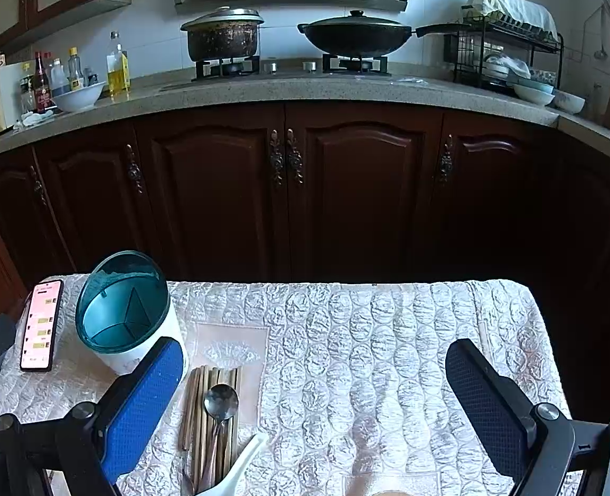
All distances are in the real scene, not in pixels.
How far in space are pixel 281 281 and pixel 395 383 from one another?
688 mm

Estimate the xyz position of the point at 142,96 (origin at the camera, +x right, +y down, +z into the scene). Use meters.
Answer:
(-0.408, -0.378, 0.681)

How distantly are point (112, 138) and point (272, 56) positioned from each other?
67.7 cm

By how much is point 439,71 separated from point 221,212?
38.94 inches

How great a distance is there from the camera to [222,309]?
41.9 centimetres

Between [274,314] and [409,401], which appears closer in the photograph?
[409,401]

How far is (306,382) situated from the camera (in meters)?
0.364

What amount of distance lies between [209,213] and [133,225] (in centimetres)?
24.7

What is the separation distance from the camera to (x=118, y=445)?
0.063m

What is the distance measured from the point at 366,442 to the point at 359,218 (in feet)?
2.210

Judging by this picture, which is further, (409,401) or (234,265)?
(234,265)

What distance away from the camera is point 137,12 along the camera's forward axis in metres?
0.913

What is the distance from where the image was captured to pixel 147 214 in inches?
33.39

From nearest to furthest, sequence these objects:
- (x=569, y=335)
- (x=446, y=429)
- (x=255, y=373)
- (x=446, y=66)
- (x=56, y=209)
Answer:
(x=446, y=429) < (x=255, y=373) < (x=569, y=335) < (x=56, y=209) < (x=446, y=66)

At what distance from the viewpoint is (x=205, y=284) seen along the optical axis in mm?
440

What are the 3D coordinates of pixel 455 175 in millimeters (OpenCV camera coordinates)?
(419, -202, 827)

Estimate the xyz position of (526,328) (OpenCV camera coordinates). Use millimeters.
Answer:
(300, 110, 359)

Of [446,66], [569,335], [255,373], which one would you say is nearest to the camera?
[255,373]

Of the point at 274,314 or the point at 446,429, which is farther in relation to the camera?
the point at 274,314

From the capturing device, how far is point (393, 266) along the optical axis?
1.007 m

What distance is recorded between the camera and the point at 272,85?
26.23 inches

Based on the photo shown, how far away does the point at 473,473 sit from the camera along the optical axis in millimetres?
237

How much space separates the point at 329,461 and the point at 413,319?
206 millimetres
